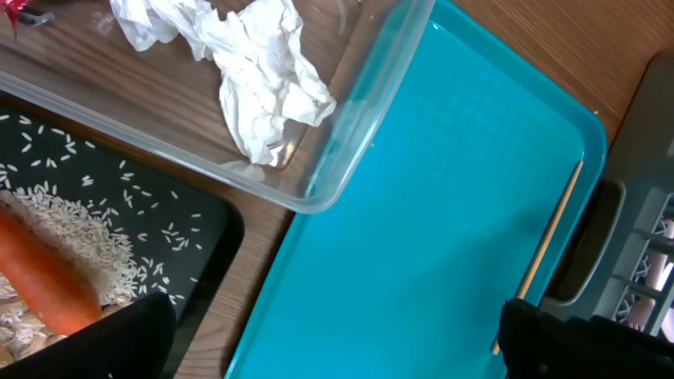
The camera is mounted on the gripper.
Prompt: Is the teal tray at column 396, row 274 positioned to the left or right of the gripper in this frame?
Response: Right

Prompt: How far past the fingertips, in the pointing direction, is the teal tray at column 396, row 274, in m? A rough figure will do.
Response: 0.19 m

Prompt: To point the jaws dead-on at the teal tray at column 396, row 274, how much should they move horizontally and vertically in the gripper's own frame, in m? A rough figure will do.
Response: Right by 0.06 m, down by 0.15 m

